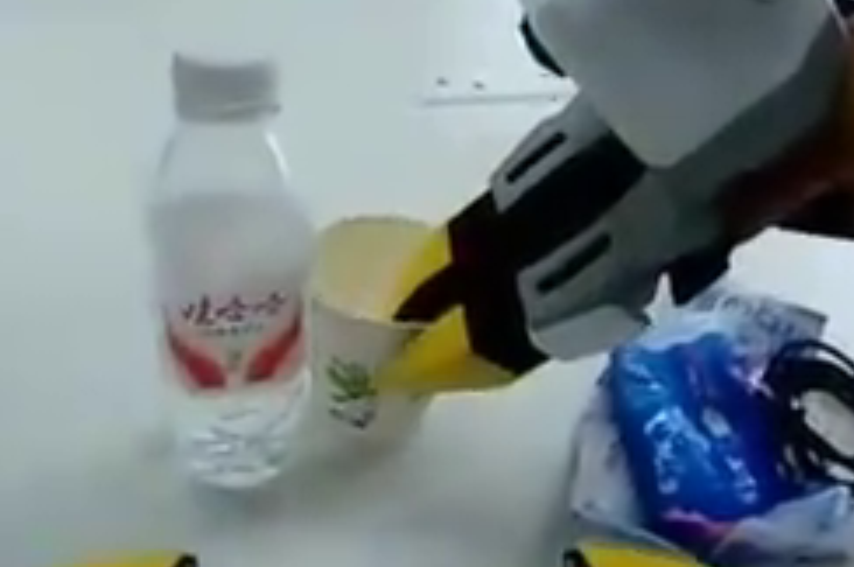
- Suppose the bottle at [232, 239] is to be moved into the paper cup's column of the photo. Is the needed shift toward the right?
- Yes
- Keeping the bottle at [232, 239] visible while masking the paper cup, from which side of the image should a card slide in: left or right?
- Right
